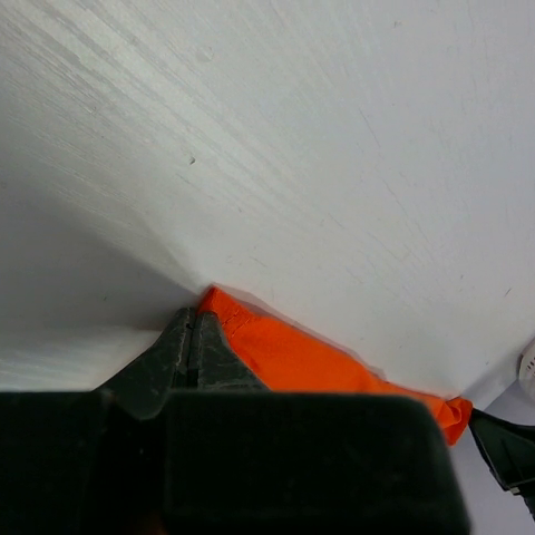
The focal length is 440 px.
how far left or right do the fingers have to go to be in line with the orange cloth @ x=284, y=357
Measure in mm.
right: 38
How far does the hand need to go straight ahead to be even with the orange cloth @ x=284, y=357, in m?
0.016
